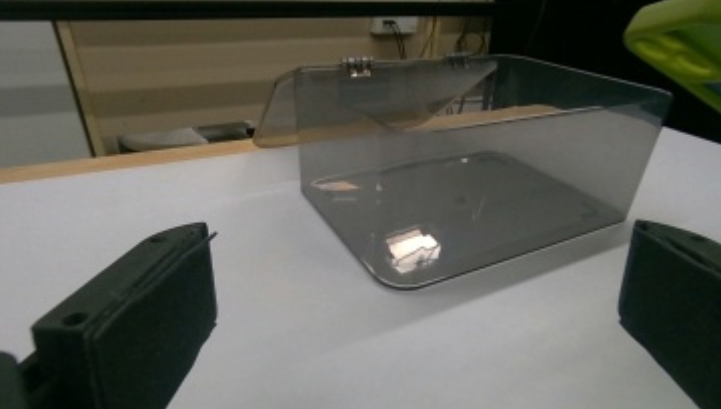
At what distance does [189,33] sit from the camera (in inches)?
50.96

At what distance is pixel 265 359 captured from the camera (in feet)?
0.685

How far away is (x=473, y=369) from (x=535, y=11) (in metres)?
1.406

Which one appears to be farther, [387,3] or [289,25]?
[289,25]

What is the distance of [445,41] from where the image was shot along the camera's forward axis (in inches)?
65.16

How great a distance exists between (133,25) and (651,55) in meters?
1.354

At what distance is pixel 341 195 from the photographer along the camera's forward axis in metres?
0.283

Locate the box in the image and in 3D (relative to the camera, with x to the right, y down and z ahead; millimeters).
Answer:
[465, 173], at (57, -17, 234)

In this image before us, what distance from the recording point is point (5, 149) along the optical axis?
1206mm

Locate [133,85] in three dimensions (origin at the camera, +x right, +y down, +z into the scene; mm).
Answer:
(-670, -352, 1297)

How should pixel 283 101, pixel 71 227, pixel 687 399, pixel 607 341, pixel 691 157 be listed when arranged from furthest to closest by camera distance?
pixel 691 157 > pixel 283 101 > pixel 71 227 > pixel 607 341 > pixel 687 399

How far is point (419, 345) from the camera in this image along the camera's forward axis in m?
0.219

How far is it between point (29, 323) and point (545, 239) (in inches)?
12.24

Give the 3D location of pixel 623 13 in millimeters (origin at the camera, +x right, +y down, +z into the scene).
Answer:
(817, -593, 1329)

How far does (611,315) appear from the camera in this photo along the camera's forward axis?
0.786 feet

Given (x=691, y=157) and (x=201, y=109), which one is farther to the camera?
(x=201, y=109)

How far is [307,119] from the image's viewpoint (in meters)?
0.313

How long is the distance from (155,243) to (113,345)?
0.080 ft
